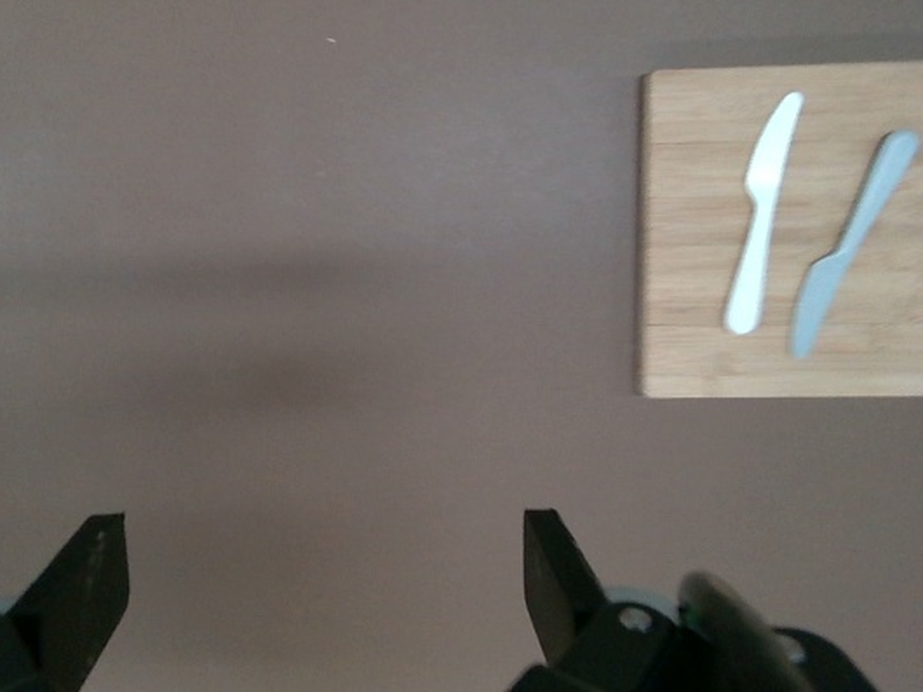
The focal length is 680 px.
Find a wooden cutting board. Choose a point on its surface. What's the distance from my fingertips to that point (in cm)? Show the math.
Where the fingertips would meet: pixel (325, 521), depth: about 16.4 cm
Wooden cutting board: pixel (704, 115), depth: about 47.6 cm
Ahead = object depth - fingertip depth = 47.6 - 16.4 = 31.2 cm
Right of the fingertips: about 24.9 cm
Down from the fingertips: about -17.4 cm
Total distance = sqrt(ahead^2 + right^2 + down^2) = sqrt(31.2^2 + 24.9^2 + (-17.4)^2) = 43.5 cm
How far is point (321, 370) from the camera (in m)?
0.522
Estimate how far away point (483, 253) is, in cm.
50.7
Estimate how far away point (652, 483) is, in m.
0.518
